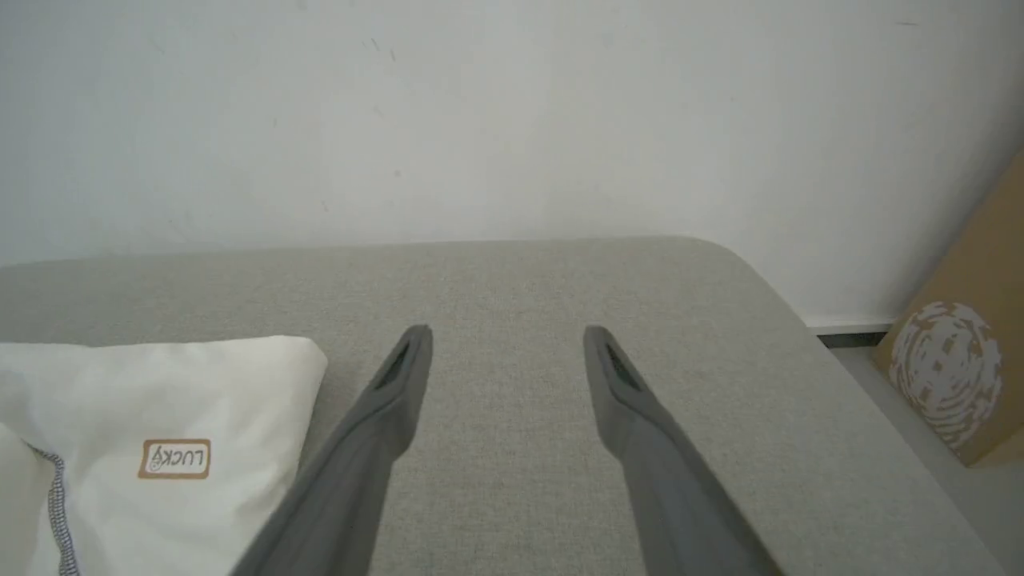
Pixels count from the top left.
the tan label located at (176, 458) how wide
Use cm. Best guess: 2 centimetres.
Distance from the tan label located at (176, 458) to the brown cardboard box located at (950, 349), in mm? Estimated: 951 millimetres.
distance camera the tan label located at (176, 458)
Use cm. That's 22 centimetres.
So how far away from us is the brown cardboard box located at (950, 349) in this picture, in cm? The depth is 58 centimetres.
